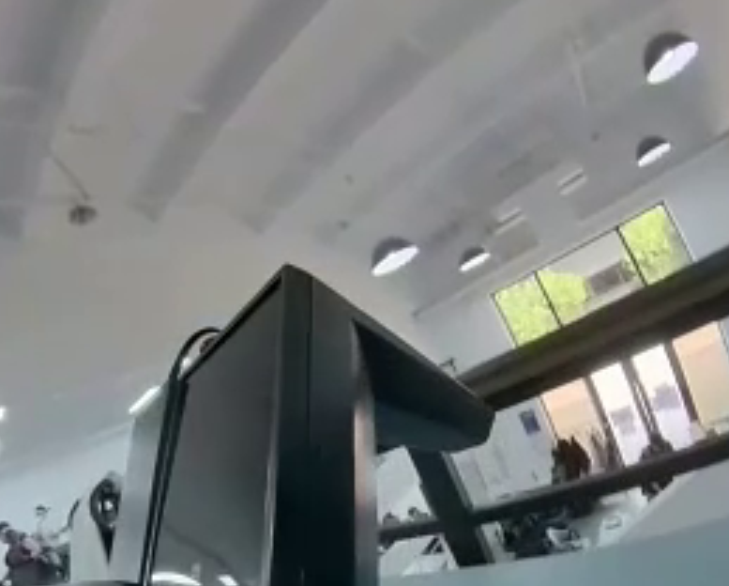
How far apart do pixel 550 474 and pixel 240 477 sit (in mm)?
7662

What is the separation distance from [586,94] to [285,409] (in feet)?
20.557

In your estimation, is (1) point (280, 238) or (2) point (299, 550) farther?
(1) point (280, 238)

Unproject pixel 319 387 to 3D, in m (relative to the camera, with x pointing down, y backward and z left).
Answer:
(0.023, -0.102, 0.011)

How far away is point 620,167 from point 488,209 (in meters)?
2.117

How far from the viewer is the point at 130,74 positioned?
282.2cm

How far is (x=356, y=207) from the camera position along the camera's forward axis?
570.4 cm

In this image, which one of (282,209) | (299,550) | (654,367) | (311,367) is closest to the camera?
(299,550)

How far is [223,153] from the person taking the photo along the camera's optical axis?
413.7 cm

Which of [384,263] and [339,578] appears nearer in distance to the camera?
[339,578]

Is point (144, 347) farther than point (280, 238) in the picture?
No

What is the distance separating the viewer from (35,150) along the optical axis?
266.6cm

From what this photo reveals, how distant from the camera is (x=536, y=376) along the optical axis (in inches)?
24.19

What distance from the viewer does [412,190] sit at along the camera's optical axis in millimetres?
5782

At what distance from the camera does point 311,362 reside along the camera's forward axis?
10.4cm

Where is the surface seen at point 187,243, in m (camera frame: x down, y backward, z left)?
(-0.636, -4.714, 1.994)

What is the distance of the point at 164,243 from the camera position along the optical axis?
4.507 m

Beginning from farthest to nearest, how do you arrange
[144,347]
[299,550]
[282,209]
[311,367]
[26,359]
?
[282,209] → [144,347] → [26,359] → [311,367] → [299,550]

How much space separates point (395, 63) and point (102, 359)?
4.059 metres

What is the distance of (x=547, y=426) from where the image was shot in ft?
22.257

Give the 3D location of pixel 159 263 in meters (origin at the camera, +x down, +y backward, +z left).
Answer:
(-0.412, -4.433, 2.229)

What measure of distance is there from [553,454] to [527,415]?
0.769 m

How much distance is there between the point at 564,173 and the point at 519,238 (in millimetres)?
1226
